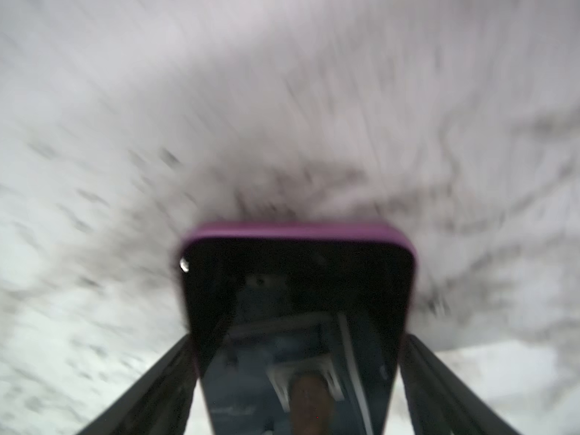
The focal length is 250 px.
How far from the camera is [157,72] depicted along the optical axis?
0.220 feet

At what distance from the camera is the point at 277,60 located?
6.4cm

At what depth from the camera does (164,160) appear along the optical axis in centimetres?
7.6

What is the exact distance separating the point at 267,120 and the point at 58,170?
0.218ft

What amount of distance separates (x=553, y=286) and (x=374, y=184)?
75mm

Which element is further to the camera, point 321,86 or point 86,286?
point 86,286

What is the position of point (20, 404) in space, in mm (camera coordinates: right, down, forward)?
(-124, 81, 122)

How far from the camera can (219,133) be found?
72 mm

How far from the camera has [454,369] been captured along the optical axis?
0.10 m

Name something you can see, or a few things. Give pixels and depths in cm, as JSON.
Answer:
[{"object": "phone", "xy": [297, 288], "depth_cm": 8.2}]

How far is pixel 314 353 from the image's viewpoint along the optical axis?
90 mm

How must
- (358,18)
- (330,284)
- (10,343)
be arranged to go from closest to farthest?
(358,18) → (330,284) → (10,343)

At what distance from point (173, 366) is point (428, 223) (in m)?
0.09

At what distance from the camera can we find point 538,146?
0.223 feet

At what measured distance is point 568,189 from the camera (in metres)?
0.07

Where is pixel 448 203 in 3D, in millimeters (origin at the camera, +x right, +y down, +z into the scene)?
(50, -4, 76)

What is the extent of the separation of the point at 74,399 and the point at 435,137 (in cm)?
17.7

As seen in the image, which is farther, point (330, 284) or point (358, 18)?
point (330, 284)
